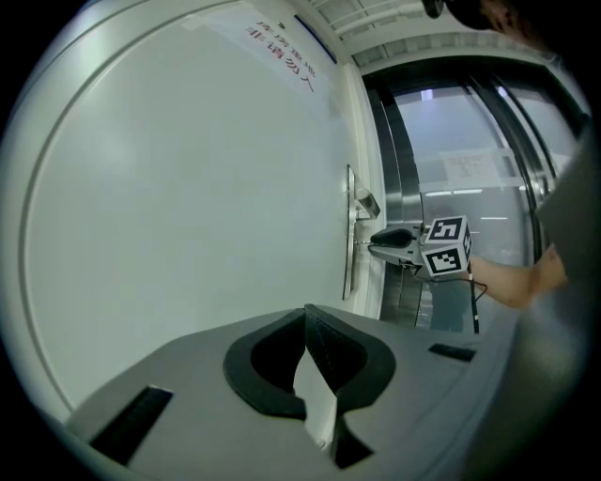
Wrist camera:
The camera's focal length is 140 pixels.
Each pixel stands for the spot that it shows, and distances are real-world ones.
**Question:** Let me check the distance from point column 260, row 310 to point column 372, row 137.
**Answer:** Roughly 62.1 cm.

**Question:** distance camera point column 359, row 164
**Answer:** That's 40.1 cm.

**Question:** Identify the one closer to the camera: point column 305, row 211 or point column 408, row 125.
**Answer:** It looks like point column 305, row 211 is nearer.

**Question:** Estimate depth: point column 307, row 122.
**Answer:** Its depth is about 20.5 cm.

